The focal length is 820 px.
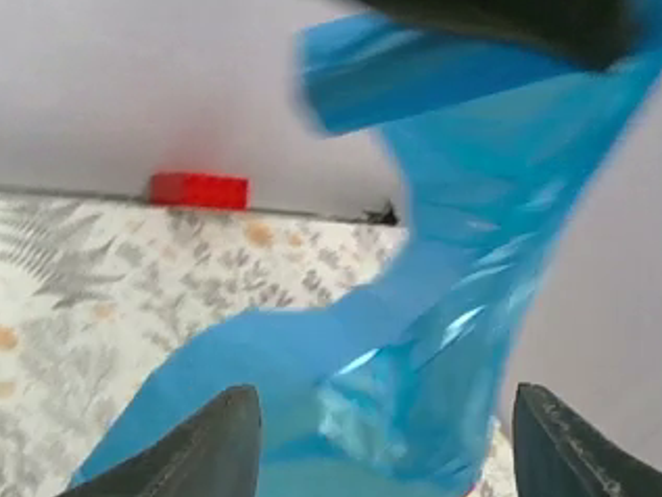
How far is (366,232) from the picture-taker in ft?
2.93

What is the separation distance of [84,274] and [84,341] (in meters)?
0.07

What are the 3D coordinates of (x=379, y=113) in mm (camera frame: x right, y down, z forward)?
(13, -36, 225)

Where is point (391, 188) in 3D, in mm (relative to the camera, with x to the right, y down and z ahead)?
(72, -69, 969)

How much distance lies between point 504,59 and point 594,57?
0.02m

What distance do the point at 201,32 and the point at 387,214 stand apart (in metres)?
0.35

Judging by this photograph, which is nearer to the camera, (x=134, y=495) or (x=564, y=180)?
(x=134, y=495)

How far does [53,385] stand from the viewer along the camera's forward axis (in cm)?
61.2

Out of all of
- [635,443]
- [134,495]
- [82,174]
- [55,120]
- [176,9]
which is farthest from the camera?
[82,174]

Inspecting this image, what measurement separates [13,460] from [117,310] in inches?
6.30

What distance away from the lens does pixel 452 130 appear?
242mm

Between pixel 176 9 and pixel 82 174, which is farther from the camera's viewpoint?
pixel 82 174

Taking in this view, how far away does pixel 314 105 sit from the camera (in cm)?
22.7

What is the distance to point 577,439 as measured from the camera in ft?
0.37

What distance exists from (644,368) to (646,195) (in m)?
0.14

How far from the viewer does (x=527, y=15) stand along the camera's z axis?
0.628 feet

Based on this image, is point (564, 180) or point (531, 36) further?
point (564, 180)

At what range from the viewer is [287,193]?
3.017ft

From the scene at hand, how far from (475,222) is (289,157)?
0.65m

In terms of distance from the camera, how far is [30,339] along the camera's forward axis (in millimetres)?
632

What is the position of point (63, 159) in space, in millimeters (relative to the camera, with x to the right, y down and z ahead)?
(-246, -81, 785)

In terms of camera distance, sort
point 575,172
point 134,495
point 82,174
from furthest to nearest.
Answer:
point 82,174, point 575,172, point 134,495

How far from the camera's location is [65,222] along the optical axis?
0.73 meters
